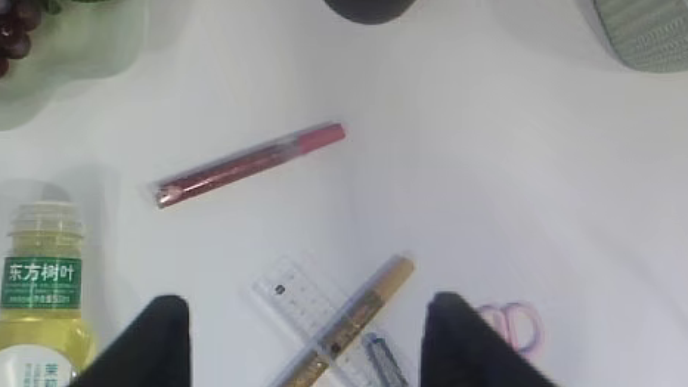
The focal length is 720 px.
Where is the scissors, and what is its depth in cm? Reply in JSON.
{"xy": [508, 321], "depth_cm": 49.4}
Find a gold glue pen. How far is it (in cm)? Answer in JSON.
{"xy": [338, 336], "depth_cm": 45.8}
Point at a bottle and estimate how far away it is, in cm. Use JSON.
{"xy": [39, 343], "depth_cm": 36.9}
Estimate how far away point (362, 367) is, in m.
0.46
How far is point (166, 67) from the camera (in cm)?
47.7
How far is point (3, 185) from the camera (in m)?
0.44
